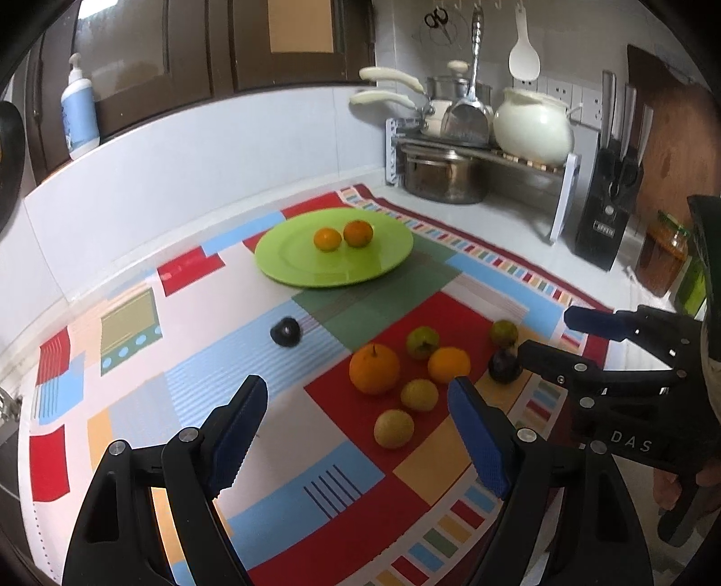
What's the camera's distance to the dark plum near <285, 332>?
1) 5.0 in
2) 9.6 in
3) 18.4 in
2
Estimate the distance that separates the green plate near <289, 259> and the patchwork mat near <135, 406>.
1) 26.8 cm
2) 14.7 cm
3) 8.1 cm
1
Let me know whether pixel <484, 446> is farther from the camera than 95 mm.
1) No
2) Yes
1
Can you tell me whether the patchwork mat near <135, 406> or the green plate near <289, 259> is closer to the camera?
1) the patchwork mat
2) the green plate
1
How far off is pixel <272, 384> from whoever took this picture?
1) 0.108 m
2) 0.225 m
2
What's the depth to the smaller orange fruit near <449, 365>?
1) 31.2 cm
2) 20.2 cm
2
